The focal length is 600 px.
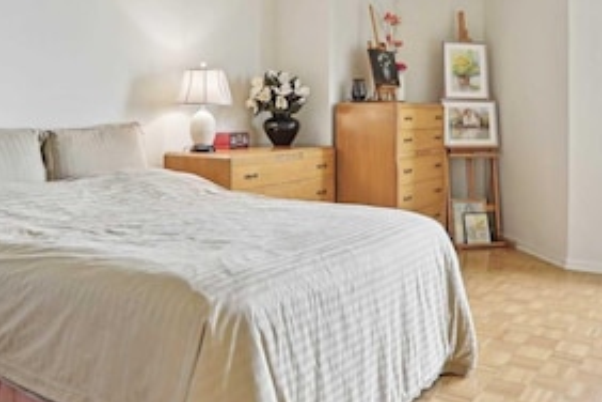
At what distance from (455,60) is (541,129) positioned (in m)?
0.94

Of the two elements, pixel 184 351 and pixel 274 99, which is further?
pixel 274 99

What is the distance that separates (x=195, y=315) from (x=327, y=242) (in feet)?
2.28

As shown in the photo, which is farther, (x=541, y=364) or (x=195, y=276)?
(x=541, y=364)

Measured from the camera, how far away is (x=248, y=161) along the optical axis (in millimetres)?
3804

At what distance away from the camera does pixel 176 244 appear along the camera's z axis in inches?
84.3

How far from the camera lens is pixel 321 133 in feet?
15.4

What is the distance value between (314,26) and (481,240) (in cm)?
228

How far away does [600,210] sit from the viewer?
172 inches

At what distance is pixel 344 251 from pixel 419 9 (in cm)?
380

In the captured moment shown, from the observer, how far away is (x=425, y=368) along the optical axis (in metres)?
2.53

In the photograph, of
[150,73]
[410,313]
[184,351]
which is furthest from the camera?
[150,73]

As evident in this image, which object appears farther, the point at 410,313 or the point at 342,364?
the point at 410,313

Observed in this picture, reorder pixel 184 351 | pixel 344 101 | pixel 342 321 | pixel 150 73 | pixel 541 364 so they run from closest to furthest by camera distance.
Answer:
pixel 184 351, pixel 342 321, pixel 541 364, pixel 150 73, pixel 344 101

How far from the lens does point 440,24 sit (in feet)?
17.5

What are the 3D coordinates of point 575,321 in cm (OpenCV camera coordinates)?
(154, 66, 344)

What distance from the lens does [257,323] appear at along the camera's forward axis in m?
1.69

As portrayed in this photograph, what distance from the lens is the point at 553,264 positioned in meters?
4.71

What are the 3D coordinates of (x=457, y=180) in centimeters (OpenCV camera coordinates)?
(143, -20, 543)

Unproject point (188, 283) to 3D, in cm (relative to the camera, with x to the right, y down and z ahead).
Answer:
(-30, 21, 172)

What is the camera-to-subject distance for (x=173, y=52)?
4.01m

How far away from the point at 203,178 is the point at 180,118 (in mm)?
690

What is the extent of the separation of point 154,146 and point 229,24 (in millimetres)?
1113
